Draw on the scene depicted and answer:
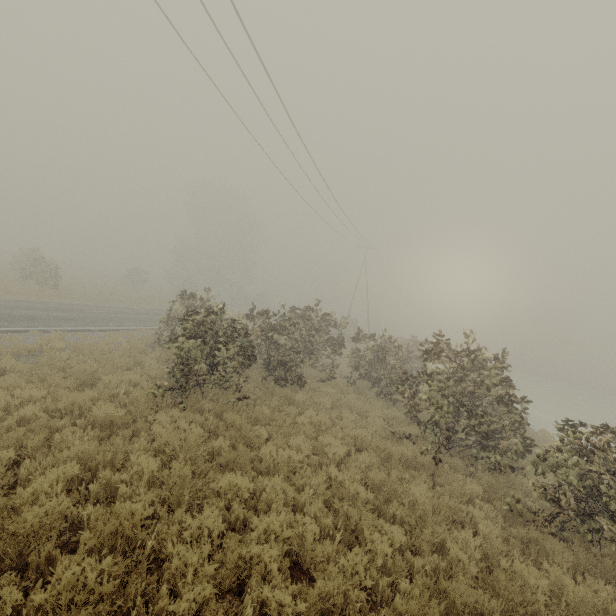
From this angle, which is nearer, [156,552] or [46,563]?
[46,563]

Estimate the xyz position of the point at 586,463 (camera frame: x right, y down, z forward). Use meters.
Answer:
(5.54, 3.09, 6.49)

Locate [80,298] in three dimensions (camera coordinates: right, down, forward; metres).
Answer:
(-17.15, -0.72, 23.86)

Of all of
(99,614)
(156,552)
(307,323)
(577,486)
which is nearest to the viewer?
(99,614)

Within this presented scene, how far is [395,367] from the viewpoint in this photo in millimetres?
13419

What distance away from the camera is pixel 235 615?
3.89m

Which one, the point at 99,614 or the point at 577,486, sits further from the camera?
the point at 577,486

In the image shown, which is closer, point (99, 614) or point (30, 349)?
point (99, 614)

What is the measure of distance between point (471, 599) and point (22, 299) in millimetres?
23345

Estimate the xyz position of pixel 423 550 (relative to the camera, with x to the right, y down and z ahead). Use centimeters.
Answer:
(195, 410, 550)

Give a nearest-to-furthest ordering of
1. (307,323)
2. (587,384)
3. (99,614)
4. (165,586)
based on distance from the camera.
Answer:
(99,614) → (165,586) → (307,323) → (587,384)

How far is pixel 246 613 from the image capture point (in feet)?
11.9

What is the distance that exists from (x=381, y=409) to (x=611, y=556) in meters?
7.03

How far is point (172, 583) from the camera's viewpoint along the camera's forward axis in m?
4.03

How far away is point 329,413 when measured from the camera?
35.1ft

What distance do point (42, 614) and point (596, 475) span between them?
875cm

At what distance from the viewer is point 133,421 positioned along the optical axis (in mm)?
7952

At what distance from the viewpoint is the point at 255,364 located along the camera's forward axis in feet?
47.7

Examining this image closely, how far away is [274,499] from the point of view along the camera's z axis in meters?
5.73

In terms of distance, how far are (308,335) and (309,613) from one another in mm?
10688
